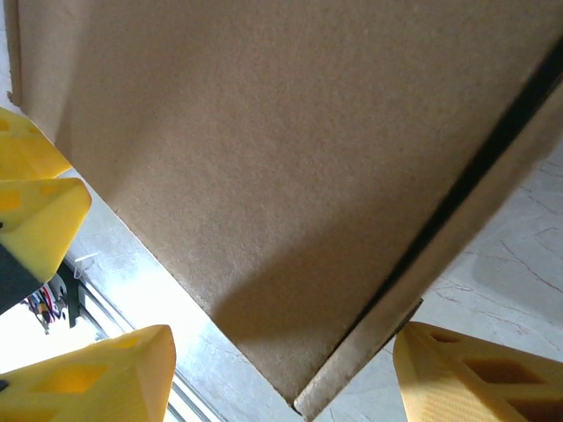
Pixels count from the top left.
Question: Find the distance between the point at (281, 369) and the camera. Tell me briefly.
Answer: Roughly 7.9 cm from the viewpoint.

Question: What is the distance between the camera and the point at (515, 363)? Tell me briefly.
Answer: It's 6.7 cm away.

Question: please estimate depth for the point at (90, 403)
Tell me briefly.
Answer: Maybe 5.7 cm.

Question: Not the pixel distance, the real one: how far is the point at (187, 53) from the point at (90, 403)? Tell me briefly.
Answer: Around 7.0 cm, point to point.

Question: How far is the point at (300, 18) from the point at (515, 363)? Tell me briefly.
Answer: Around 7.7 cm.

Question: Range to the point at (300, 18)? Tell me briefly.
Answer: About 5.9 cm from the camera.

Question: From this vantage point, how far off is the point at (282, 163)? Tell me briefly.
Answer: It's 6.7 cm away.

